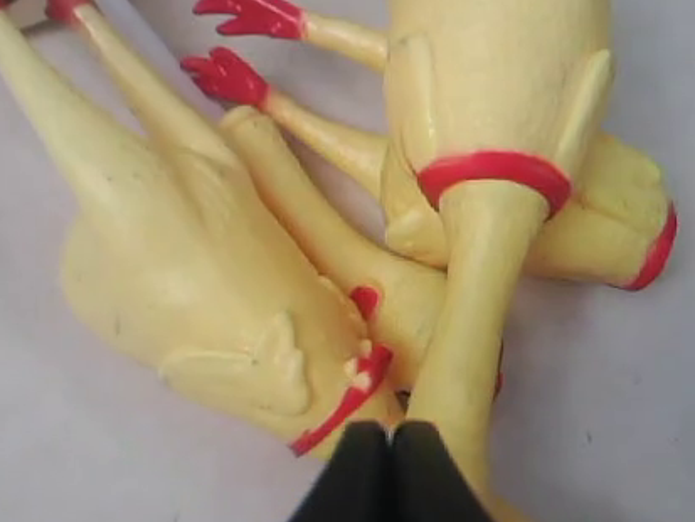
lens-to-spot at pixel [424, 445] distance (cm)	10.6
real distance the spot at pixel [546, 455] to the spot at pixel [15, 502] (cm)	21.0
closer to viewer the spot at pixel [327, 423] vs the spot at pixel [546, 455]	spot at pixel [327, 423]
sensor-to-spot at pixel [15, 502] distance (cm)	30.3
